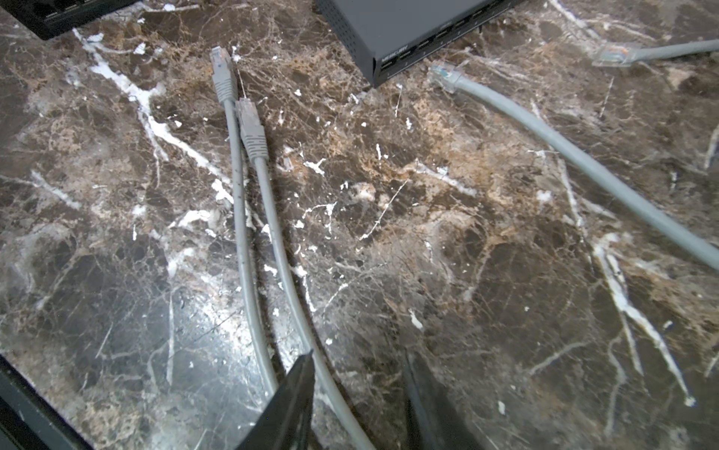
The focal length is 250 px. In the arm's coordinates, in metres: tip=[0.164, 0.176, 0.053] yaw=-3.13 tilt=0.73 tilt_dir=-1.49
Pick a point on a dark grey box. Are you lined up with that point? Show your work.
Dark grey box: at (390, 33)
Going straight down, the gripper lands at: (361, 344)
Offset right in the image ≈ 0.021 m
Offset up in the image ≈ 0.166 m
Image right, in the arm's axes = (cos(yaw), sin(yaw)) = (cos(-3.13), sin(-3.13)) = (-1.000, -0.012)
Image up, in the arm's axes = (-sin(yaw), cos(yaw)) = (0.012, -1.000)
Move = offset right * image right + offset up * image up = 0.021 * (-1.000, -0.012) + 0.166 * (0.012, -1.000) = (-0.019, -0.166) m
New position = tip + move = (0.164, 0.176) + (-0.019, -0.166) = (0.145, 0.010) m
Distance to move = sqrt((-0.019)^2 + (-0.166)^2) = 0.167 m
Lined up (within 0.02 m)? 0.167 >= 0.02, so no
